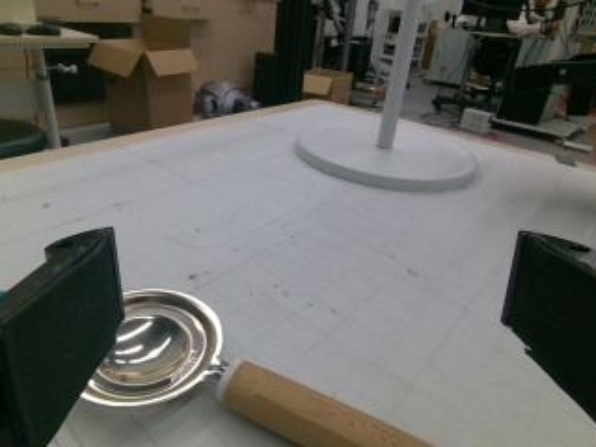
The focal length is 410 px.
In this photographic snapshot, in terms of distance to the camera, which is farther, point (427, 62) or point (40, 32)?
point (427, 62)

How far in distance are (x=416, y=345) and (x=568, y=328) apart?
150 mm

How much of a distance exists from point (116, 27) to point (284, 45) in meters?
1.601

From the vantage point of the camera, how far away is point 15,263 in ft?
0.797

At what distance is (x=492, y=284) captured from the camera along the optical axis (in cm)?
27.9

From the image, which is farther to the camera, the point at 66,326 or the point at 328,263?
the point at 328,263

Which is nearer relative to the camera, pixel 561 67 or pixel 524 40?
pixel 561 67

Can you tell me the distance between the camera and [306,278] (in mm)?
263

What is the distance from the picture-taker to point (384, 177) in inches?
15.95

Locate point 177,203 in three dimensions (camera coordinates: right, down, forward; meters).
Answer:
(-0.102, -0.017, 0.336)

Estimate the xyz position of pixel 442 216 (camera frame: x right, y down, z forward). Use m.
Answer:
(0.126, -0.006, 0.364)

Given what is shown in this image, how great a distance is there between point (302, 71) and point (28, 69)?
4.341ft

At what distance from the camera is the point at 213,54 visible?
9.874ft

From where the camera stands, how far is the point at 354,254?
0.295 metres

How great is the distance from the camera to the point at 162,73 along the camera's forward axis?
2000 millimetres

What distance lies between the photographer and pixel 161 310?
21.0 cm

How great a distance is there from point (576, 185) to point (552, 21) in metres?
3.373

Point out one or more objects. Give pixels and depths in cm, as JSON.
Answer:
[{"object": "bowl", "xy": [149, 343], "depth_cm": 19.1}]
